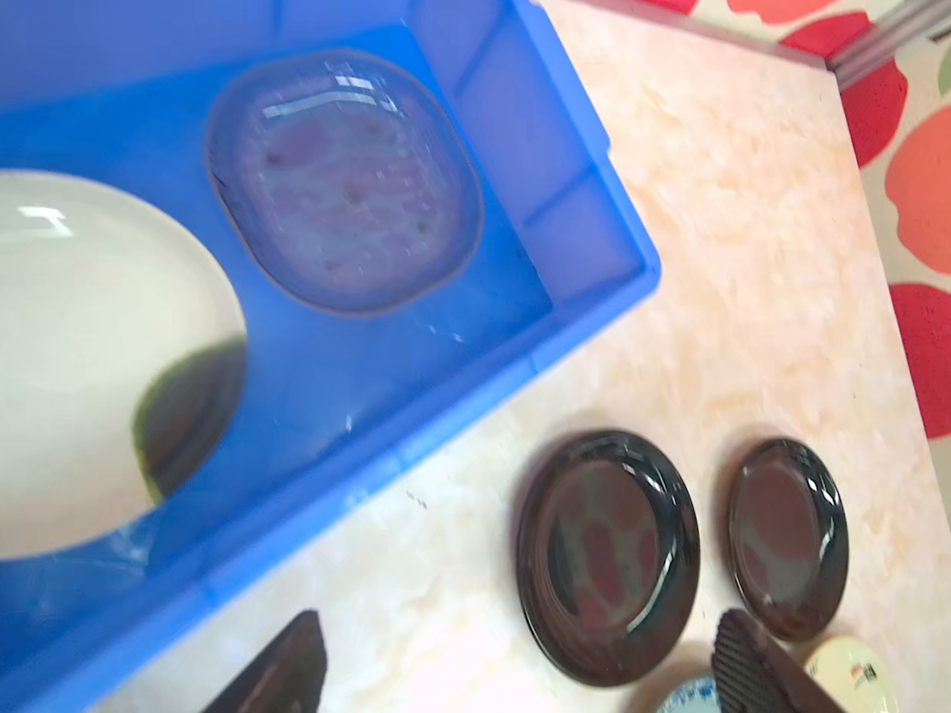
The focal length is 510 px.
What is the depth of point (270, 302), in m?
0.277
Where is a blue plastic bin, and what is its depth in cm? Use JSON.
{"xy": [37, 33], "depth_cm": 21.7}
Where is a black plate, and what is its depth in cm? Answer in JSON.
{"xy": [606, 558], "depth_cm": 34.6}
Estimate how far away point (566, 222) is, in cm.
32.1
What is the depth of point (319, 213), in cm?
28.6
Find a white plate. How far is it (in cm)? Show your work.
Pixel: (27, 328)
Opposite edges: (26, 171), (26, 555)
Size in pixels = 555 − 171 = 384 px
Real size ≈ 15.1 cm
Depth = focal length × real size / size in pixels = 510 × 15.1 / 384 = 20.1 cm
